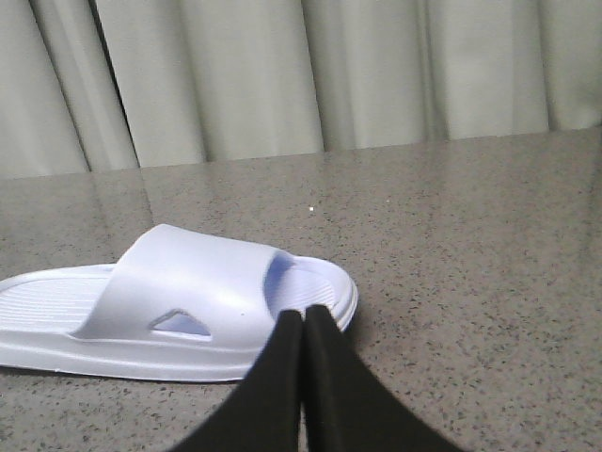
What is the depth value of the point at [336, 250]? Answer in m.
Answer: 0.357 m
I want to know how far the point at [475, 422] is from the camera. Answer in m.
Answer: 0.196 m
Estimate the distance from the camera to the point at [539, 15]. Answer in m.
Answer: 0.560 m
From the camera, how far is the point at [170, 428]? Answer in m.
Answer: 0.211 m
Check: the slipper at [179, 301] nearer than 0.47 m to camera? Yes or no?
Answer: yes
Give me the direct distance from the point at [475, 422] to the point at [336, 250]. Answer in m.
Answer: 0.178 m
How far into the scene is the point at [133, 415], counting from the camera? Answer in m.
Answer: 0.221 m
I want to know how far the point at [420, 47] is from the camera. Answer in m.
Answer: 0.597 m
